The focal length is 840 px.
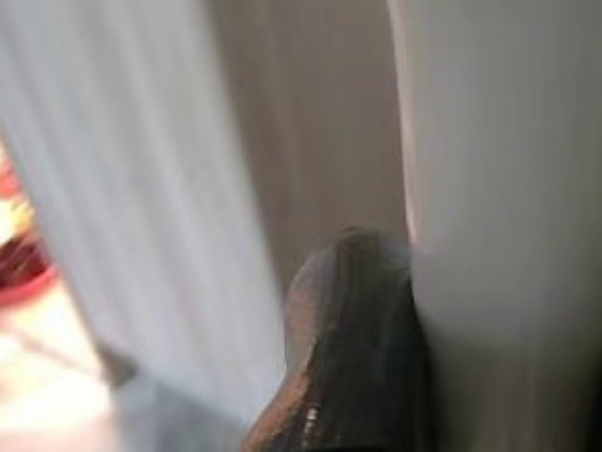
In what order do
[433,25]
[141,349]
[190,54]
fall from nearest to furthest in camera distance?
[433,25], [190,54], [141,349]

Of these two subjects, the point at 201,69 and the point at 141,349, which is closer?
the point at 201,69

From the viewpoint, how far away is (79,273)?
1089mm

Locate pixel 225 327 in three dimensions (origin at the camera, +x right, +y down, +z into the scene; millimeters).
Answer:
(-77, 107, 920)

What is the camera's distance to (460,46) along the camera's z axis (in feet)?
0.204

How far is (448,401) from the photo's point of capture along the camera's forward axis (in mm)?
85

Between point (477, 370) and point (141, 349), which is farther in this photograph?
point (141, 349)

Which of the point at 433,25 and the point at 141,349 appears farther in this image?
the point at 141,349

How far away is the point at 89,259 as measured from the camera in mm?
1040

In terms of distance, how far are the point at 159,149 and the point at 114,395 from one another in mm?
537

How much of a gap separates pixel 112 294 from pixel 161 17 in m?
0.455

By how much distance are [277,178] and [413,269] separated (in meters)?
0.691

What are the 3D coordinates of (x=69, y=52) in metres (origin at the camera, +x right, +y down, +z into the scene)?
(-0.207, -0.157, 0.820)

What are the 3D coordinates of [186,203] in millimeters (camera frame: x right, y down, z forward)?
(-105, -21, 831)

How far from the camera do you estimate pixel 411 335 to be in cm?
8.0

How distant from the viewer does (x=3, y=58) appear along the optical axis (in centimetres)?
90.9

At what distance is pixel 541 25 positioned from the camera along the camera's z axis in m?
0.059

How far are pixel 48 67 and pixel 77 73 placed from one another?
1.80 inches

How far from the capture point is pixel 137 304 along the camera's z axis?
1.032 meters

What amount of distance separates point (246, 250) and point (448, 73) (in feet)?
2.452

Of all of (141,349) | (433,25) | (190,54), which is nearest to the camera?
(433,25)

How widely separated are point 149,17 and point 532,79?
67.8 cm

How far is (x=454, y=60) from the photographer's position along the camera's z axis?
6.3 centimetres
